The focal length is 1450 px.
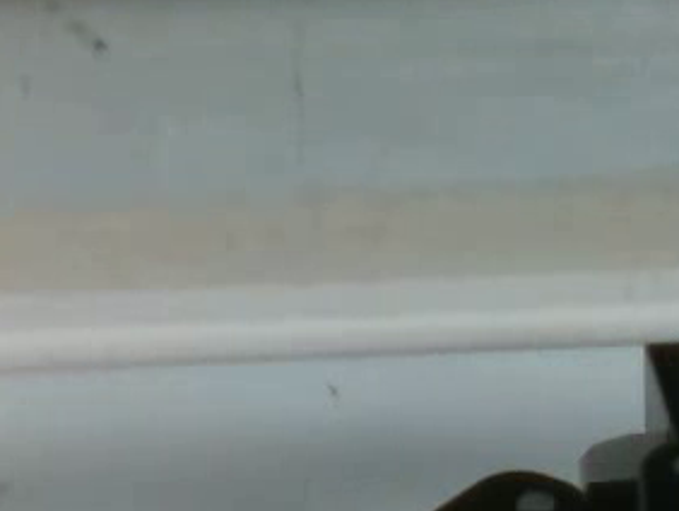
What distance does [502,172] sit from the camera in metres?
0.385

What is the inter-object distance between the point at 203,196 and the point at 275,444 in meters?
0.074

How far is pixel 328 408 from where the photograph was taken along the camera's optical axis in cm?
35.8

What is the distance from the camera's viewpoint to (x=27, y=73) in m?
0.416

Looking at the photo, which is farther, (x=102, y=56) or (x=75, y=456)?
(x=102, y=56)

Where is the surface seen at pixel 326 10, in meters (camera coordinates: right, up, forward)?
(-0.004, 0.070, 0.417)

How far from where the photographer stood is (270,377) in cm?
36.3

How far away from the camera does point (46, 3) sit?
1.402 ft

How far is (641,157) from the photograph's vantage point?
1.255 ft

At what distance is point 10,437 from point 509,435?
0.395 feet

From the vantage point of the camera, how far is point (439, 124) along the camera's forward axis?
0.395 meters

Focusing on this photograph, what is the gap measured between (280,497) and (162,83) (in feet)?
0.415

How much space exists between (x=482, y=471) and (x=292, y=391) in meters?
0.051

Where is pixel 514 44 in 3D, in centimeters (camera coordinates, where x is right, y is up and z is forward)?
(4.9, 5.9, 40.5)

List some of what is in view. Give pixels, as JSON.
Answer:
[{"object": "door glass", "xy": [502, 34]}, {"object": "cream handle bar", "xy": [191, 319]}]

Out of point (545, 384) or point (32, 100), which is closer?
point (545, 384)

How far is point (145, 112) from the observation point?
40.6 cm
